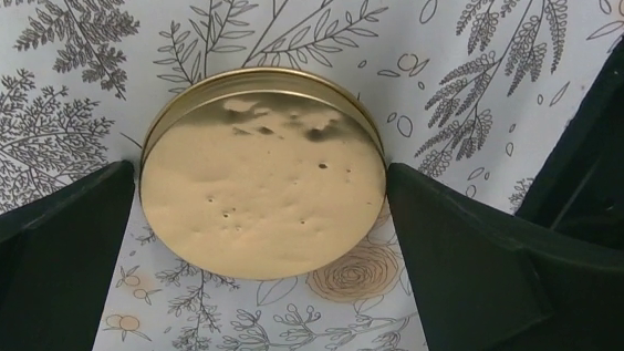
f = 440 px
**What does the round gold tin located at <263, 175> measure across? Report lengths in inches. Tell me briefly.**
Something like 3.1 inches.

